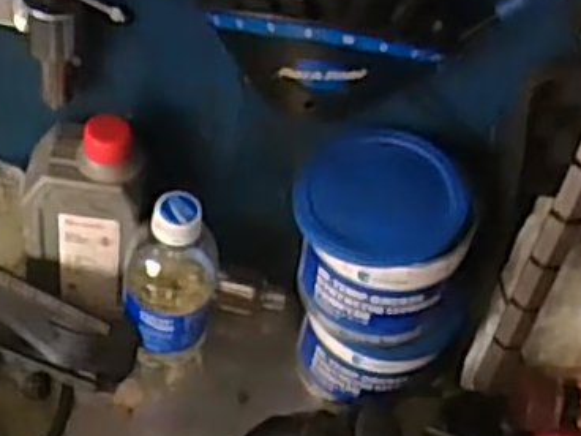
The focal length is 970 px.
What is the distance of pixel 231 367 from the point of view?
720 millimetres

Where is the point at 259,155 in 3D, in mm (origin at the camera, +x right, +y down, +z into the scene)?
(-22, -42, 666)

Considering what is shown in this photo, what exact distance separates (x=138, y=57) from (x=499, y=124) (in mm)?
227

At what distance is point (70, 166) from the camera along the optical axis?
0.617 m

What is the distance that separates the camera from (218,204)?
2.313 ft

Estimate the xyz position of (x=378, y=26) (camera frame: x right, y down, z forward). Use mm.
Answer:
(44, -99, 523)

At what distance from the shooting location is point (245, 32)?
0.540 meters

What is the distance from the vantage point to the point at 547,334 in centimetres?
67.6

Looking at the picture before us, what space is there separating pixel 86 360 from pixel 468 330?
263 millimetres

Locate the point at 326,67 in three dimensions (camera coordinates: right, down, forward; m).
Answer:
(0.018, -0.084, 0.558)

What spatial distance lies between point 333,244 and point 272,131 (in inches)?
3.59

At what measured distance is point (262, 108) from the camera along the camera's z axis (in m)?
0.622

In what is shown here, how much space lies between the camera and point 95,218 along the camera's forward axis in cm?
64.7

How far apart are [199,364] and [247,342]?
1.66 inches

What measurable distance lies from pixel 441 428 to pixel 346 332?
0.306 feet

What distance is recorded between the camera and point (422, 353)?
66.1cm

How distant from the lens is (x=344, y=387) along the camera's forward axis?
690 mm

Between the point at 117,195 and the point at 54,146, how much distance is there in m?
0.054
